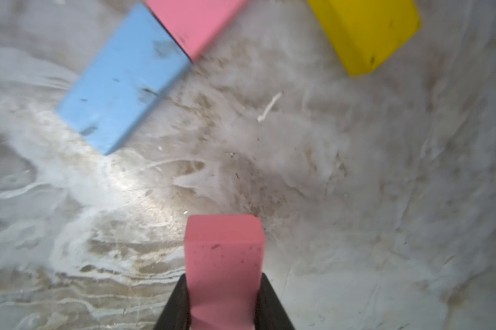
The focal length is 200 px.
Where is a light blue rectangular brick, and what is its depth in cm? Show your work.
Position in the image: (140, 62)
Edge pixels: (79, 132), (166, 31)
Apparent size = sqrt((166 - 79)^2 + (132 - 31)^2) = 133 px
Real size: about 6.0 cm
Distance from the camera = focal length * real size / apparent size = 200 * 6.0 / 133 = 9.0 cm
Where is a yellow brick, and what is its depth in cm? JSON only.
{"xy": [369, 21], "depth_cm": 9.2}
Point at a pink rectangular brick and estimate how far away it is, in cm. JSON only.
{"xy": [194, 15], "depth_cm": 8.7}
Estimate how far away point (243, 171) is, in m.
0.122
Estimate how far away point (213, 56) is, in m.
0.104
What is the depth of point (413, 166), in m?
0.129
